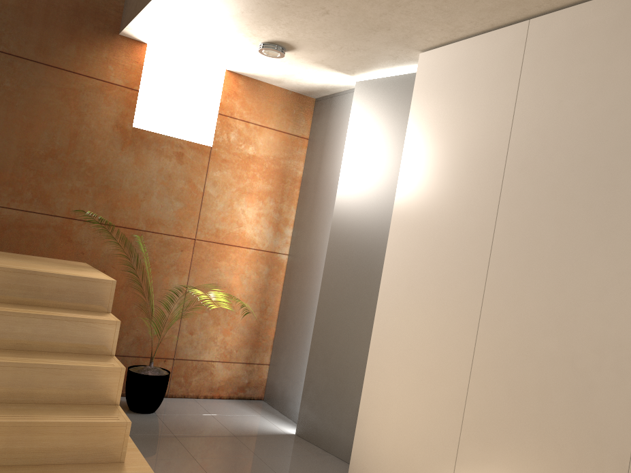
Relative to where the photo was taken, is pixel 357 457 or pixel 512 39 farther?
pixel 357 457

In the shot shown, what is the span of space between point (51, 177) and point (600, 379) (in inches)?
137

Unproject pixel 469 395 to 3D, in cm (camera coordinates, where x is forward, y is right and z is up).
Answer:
(277, 71, -73)

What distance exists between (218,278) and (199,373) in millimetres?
743

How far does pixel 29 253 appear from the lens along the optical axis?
13.2ft

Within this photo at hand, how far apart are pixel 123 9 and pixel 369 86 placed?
5.86ft

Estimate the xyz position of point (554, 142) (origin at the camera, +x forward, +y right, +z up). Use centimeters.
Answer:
(259, 103, 40)

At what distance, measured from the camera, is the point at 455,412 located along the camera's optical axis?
111 inches

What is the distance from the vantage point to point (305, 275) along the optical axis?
15.4 ft

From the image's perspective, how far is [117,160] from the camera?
4.26m

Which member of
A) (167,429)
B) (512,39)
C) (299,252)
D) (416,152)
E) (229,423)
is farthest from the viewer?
(299,252)

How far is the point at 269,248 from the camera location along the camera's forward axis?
4891mm

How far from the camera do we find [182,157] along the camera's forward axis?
4.49 metres

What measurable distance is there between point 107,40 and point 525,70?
283cm

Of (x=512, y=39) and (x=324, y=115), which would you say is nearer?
(x=512, y=39)

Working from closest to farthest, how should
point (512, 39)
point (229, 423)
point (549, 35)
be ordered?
point (549, 35), point (512, 39), point (229, 423)

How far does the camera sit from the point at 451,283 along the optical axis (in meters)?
2.99

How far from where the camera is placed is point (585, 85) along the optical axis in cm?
251

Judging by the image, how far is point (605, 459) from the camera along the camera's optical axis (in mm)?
2166

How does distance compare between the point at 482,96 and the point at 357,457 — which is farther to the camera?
the point at 357,457

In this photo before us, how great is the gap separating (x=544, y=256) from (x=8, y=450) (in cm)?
233

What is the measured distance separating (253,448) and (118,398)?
1.16 metres

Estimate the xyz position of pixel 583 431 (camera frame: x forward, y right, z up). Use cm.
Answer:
(226, 101, -74)
